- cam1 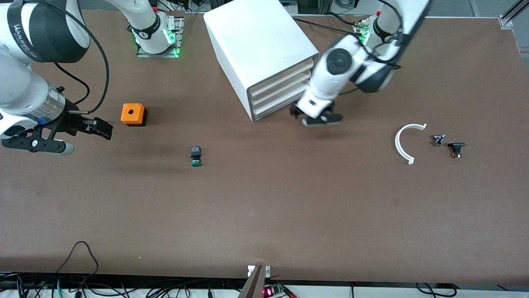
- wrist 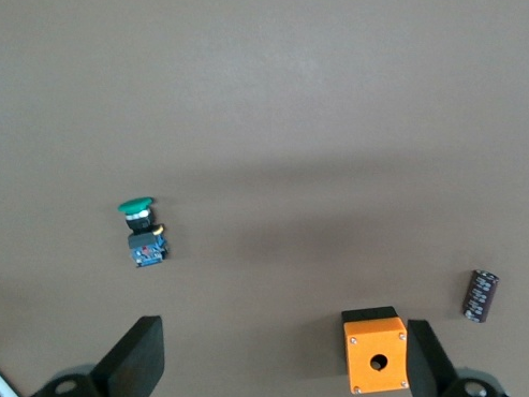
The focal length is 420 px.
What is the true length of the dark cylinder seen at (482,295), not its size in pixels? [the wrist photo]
My estimate is 0.068 m.
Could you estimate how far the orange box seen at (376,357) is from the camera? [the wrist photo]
That's 0.513 m.
